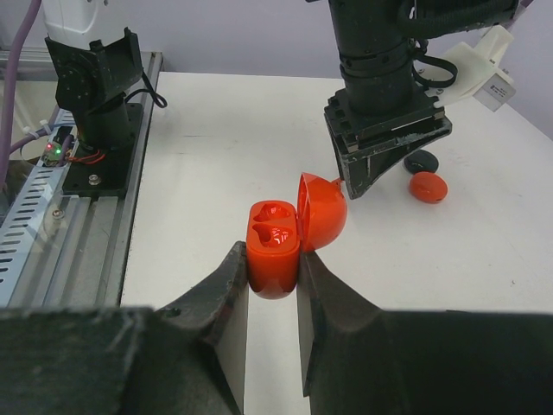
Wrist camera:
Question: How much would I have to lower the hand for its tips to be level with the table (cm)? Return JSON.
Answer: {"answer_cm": 17.2}

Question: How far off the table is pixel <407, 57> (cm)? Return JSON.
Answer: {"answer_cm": 19.7}

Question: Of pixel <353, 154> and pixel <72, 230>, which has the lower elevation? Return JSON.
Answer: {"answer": "pixel <72, 230>"}

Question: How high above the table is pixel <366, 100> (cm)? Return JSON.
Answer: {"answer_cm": 15.9}

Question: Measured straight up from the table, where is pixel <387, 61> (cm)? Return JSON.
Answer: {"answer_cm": 19.5}

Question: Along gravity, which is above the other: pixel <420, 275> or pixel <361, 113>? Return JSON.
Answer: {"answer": "pixel <361, 113>"}

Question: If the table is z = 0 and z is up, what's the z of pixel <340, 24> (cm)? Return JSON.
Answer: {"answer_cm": 21.3}

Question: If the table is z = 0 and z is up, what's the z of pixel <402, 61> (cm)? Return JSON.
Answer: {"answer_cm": 19.5}

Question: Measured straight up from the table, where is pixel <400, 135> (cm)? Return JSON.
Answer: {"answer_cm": 13.5}

